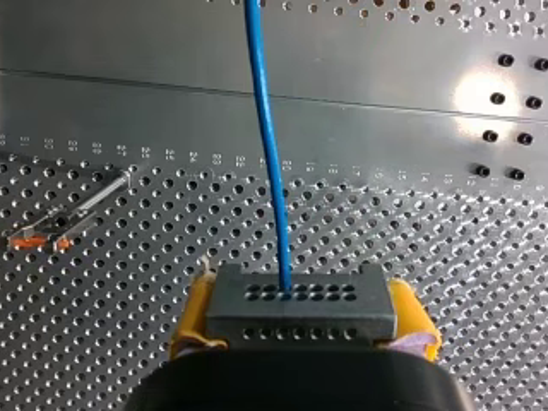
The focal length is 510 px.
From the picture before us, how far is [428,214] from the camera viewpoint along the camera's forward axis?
17.84 inches

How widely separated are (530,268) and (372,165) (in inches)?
6.98

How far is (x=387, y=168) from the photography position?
43.9 cm

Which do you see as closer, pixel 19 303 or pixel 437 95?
pixel 437 95

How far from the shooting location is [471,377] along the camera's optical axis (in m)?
0.494

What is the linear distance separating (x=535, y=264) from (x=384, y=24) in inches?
9.93

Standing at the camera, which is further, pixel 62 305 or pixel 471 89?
pixel 62 305

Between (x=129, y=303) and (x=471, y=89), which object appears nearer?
(x=471, y=89)

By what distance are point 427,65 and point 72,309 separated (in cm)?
37.9

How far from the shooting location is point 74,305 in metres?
0.483

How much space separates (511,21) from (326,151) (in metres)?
0.176

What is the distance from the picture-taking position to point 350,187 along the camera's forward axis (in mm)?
445

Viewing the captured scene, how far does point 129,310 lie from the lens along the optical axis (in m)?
0.483

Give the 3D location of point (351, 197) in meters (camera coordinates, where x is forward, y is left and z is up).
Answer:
(0.451, -0.069, 0.007)

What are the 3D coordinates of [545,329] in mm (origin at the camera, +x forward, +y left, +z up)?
(478, -257, -118)

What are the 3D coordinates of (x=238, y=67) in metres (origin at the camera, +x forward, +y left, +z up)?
(0.420, 0.028, 0.111)

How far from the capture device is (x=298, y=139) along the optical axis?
43.4 centimetres

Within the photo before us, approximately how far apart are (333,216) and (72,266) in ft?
0.782

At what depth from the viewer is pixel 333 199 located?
1.475 feet

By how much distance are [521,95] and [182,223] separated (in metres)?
0.305

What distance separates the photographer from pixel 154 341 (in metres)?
0.491
